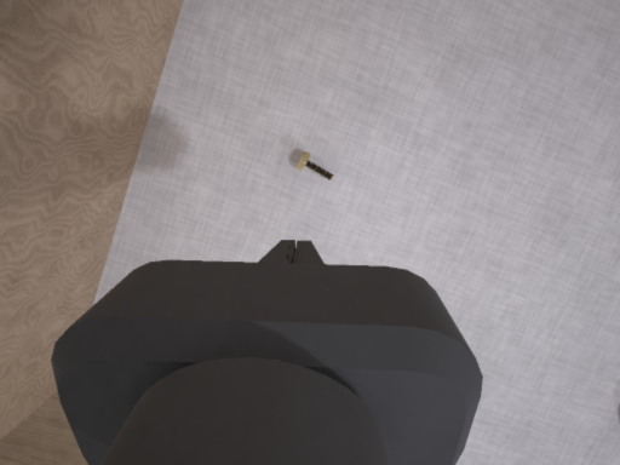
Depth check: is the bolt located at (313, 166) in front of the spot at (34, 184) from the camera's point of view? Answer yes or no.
No.
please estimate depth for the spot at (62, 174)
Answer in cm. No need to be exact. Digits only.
22
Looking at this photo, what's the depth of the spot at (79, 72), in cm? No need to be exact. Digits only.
21
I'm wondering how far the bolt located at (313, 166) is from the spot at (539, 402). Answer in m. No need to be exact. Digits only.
0.39
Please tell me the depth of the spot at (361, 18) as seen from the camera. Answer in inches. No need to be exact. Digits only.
12
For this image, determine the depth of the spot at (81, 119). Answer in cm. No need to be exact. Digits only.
22
